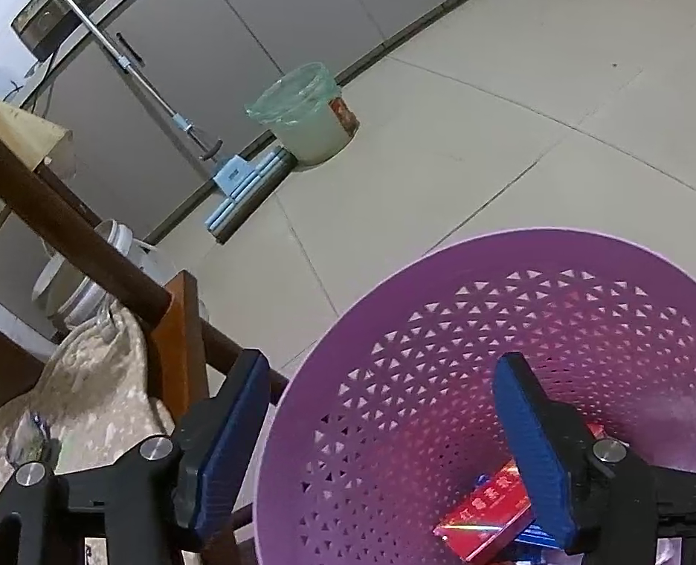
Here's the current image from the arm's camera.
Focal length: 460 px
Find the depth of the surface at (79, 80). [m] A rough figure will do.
Roughly 1.16 m from the viewpoint.
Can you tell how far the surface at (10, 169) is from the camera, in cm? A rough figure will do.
Estimated at 24 cm.
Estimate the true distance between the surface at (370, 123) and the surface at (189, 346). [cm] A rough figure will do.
approx 106 cm
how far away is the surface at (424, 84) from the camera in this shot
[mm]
Around 1200 mm.
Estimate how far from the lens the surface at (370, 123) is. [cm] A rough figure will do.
Looks like 123 cm.
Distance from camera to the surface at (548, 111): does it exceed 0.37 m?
Yes
